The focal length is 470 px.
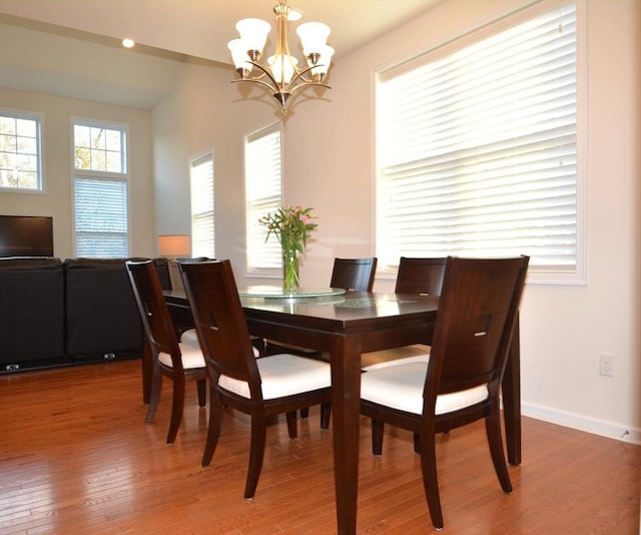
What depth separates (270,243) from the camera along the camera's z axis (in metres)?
5.55

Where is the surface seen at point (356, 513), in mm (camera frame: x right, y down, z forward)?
(118, 817, 1574)

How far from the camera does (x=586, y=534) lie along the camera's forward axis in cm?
163

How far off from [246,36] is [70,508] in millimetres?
2420

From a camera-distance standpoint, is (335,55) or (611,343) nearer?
(611,343)

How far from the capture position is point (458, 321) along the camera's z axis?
1.57 metres

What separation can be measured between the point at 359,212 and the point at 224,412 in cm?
205

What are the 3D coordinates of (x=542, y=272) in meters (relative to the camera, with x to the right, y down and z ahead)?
(1.33, 0.03, 2.84)

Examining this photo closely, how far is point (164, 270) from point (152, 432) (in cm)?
224

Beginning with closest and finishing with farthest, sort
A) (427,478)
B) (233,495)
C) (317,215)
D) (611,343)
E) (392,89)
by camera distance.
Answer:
(427,478), (233,495), (611,343), (392,89), (317,215)

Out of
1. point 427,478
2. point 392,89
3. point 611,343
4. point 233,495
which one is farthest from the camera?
point 392,89

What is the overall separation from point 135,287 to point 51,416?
107 cm

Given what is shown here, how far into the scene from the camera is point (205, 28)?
3773 mm

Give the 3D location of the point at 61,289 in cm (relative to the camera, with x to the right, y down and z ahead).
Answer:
(-224, 19, 409)

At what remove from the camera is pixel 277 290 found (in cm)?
269

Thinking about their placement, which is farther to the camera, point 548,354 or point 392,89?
point 392,89

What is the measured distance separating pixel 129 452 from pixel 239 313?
116 cm

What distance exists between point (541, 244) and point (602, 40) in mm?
1139

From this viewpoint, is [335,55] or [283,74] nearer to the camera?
[283,74]

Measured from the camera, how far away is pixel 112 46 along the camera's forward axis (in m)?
6.79

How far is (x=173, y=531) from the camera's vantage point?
5.49ft

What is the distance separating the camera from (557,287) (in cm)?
276

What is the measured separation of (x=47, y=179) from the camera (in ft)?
24.8
